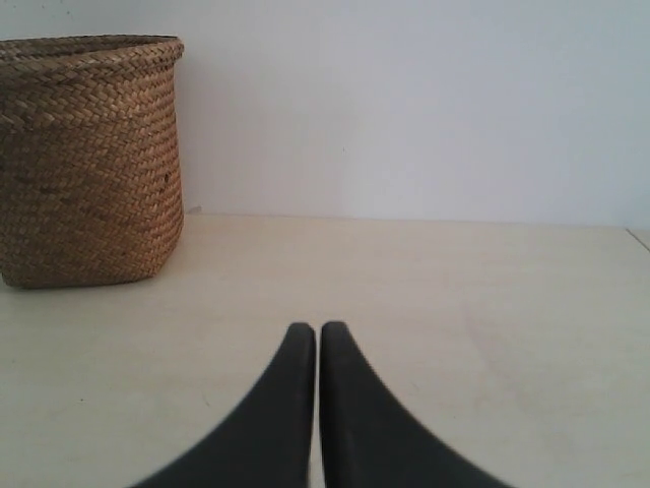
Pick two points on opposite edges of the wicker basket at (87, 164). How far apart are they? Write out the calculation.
True size ≈ 30.1 cm
Edges: (91, 36), (91, 286)
Apparent size = 286 − 36 = 250 px
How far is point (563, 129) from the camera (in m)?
0.627
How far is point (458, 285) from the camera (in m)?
0.546
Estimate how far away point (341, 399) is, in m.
0.082
